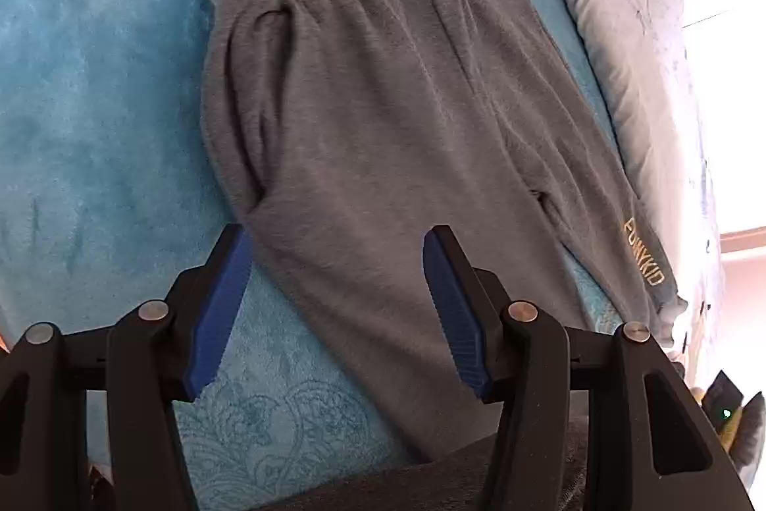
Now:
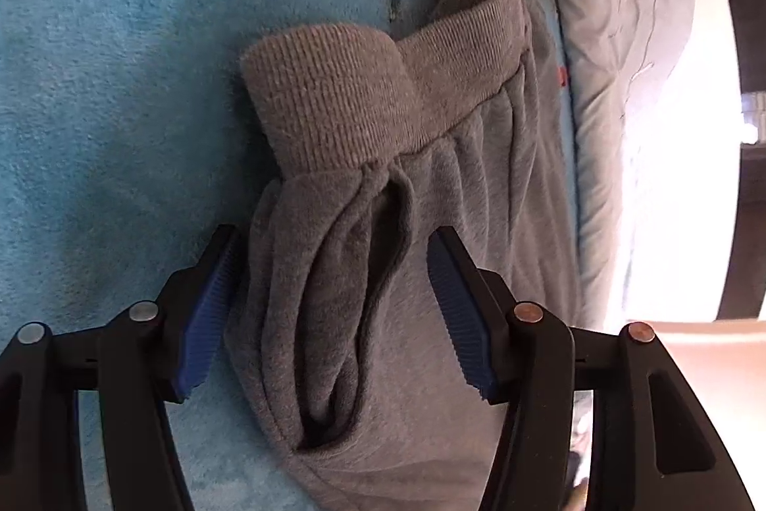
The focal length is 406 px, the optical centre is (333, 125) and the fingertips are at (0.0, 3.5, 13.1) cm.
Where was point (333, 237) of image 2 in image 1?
[237, 26]
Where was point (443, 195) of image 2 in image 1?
[350, 27]
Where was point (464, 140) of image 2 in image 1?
out of view
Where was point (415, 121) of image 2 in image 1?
out of view
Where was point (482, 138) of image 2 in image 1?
out of view
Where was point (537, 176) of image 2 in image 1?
[509, 47]
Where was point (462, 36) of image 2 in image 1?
out of view
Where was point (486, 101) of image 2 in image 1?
out of view
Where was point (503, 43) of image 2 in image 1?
out of view
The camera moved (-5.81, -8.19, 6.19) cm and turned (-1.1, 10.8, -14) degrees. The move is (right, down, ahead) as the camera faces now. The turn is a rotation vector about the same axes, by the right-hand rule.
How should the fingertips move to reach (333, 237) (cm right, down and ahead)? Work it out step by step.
In image 1: (237, 26)
Lens distortion: small
Without the rotation = (237, 26) rotated by (1.1, -10.8, 14) degrees = (182, -20)
Disparity in y = -20 − 237 = -257 px
Pixels from centre = -20 − 125 = -145 px
Depth = (focal length × move down − pixels from centre × move ahead) / disparity = (406 × (-8.19) − (-145) × 6.19) / (-257) = (-3325.14 − (-897.55)) / (-257) = -2427.59 / (-257) = 9.4 cm
Right of the camera = (x − centre x) × depth / focal length = (333 − 333) × 9.4 / 406 = 0.0 cm
Down from the camera = (y − centre y) × depth / focal length = (237 − 125) × 9.4 / 406 = 2.6 cm
From the fingertips = (right, down, depth) − fingertips = (0.0, 2.6, 9.4) − (0.0, 3.5, 13.1) = (0.0, -0.9, -3.7) cm
Between the fingers? maybe
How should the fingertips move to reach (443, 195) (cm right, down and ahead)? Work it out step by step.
In image 1: (350, 27)
Lens distortion: small
Without the rotation = (350, 27) rotated by (1.1, -10.8, 14) degrees = (298, 16)
Disparity in y = 16 − 195 = -179 px
Pixels from centre = 16 − 125 = -109 px
Depth = (focal length × move down − pixels from centre × move ahead) / disparity = (406 × (-8.19) − (-109) × 6.19) / (-179) = (-3325.14 − (-674.71)) / (-179) = -2650.43 / (-179) = 14.8 cm
Right of the camera ≈ 4.2 cm
Down from the camera ≈ 2.7 cm
From the fingertips = (right, down, depth) − fingertips = (4.2, 2.7, 14.8) − (0.0, 3.5, 13.1) = (4.2, -0.8, 1.7) cm
Between the fingers? no
